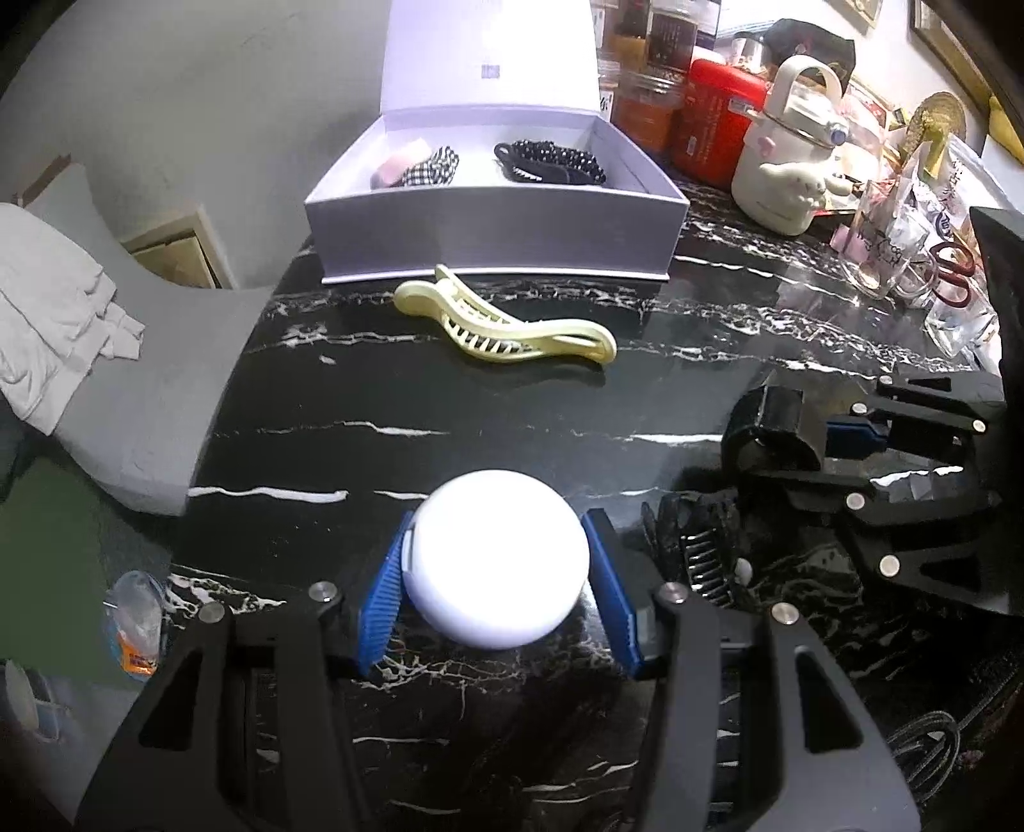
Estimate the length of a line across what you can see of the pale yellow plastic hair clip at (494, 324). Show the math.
Actual size ≈ 10.5 cm
Endpoints: (397, 288), (590, 361)
Size in pixels = √((590 − 397)² + (361 − 288)²) = 206 px
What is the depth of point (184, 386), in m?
0.51
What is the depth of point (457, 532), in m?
0.09
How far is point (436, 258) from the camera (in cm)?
21.9
